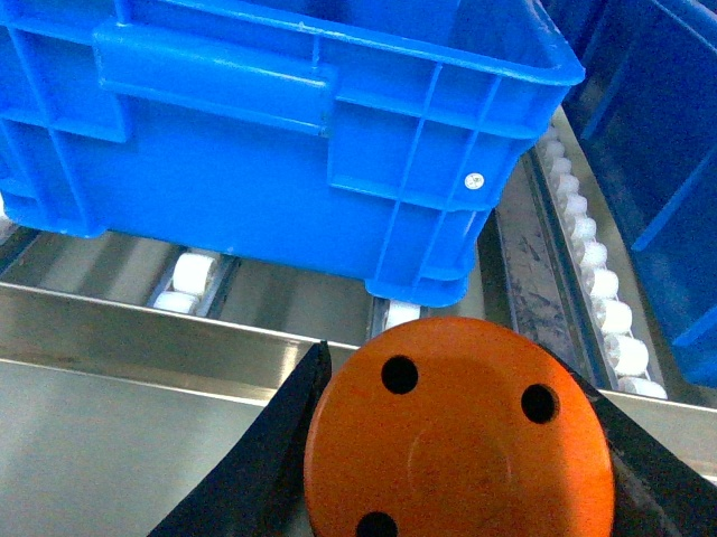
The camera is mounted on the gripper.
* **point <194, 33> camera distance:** 19.1 cm
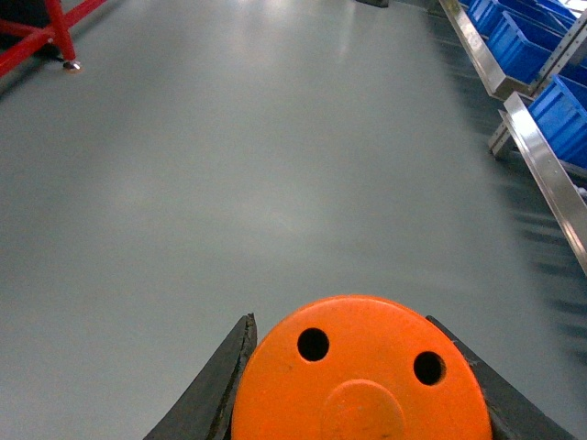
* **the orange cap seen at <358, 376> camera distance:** 6.4 cm
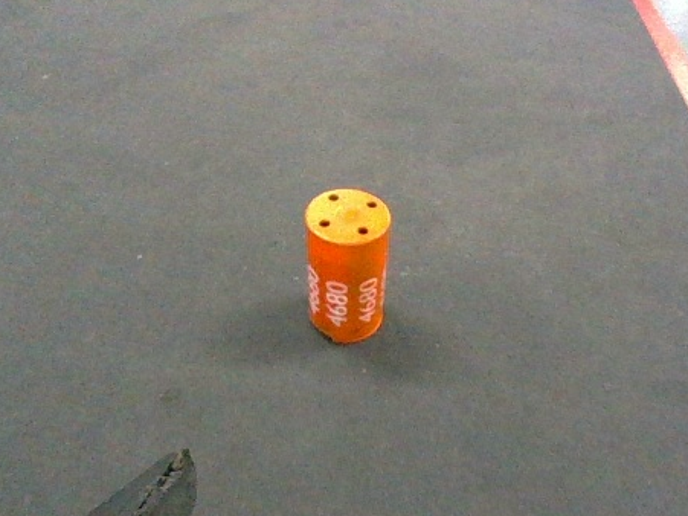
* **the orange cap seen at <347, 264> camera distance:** 31.5 cm
